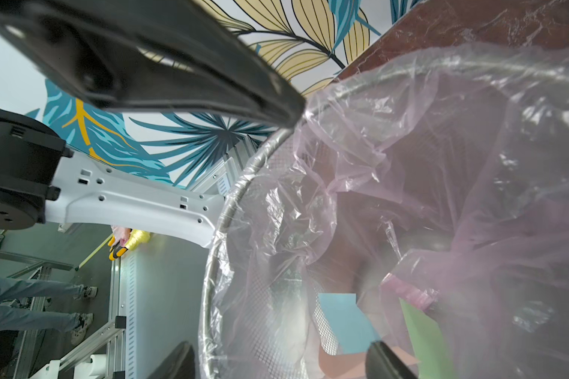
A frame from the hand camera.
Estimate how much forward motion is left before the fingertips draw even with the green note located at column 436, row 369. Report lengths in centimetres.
approx. 5.8 cm
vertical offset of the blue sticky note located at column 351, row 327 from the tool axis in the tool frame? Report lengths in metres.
down 0.141 m
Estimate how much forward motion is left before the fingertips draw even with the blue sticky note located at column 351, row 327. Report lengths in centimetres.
approx. 13.1 cm
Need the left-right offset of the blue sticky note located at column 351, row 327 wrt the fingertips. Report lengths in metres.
right 0.077 m
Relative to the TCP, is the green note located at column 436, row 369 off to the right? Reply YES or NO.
YES
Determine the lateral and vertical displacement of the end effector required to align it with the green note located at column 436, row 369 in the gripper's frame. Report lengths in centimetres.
right 11.8 cm, down 9.7 cm
